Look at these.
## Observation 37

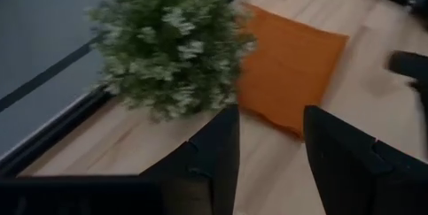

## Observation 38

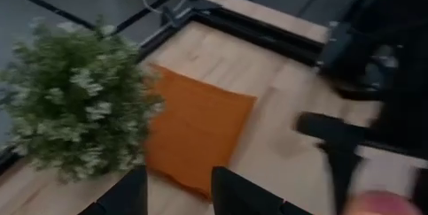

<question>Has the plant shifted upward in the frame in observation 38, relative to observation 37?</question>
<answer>no</answer>
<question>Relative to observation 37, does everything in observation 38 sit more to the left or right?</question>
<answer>left</answer>
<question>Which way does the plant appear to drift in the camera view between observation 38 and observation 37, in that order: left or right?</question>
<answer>right</answer>
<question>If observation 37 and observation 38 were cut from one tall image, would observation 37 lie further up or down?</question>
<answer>down</answer>
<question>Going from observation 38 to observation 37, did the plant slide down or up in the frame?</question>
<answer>up</answer>
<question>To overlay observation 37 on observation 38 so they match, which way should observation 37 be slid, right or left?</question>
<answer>left</answer>
